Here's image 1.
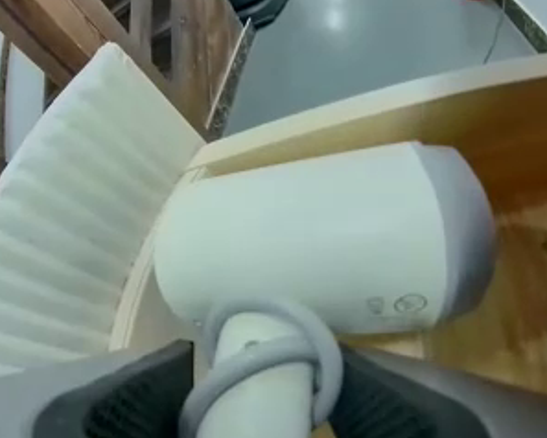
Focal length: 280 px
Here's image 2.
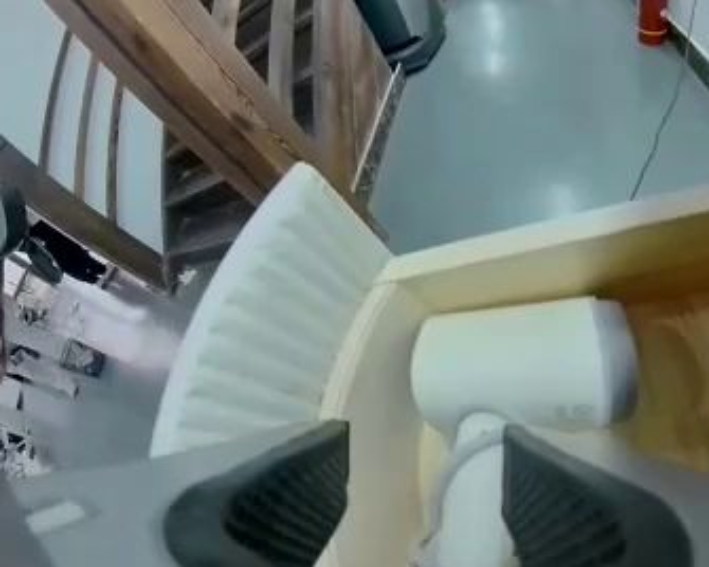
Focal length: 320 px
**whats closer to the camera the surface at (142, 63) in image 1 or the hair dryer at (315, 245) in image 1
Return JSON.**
{"estimate": "hair dryer at (315, 245) in image 1"}

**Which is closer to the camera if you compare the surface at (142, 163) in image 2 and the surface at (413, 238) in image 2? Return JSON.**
{"estimate": "surface at (413, 238) in image 2"}

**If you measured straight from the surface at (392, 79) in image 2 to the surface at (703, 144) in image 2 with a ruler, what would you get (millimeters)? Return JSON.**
{"estimate_mm": 1450}

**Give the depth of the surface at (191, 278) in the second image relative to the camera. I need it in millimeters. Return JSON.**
{"estimate_mm": 1757}

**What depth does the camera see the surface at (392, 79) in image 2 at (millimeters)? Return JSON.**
{"estimate_mm": 1511}

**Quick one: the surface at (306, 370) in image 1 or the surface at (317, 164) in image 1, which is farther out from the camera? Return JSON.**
{"estimate": "surface at (317, 164) in image 1"}

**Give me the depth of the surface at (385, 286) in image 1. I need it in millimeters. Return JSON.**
{"estimate_mm": 81}

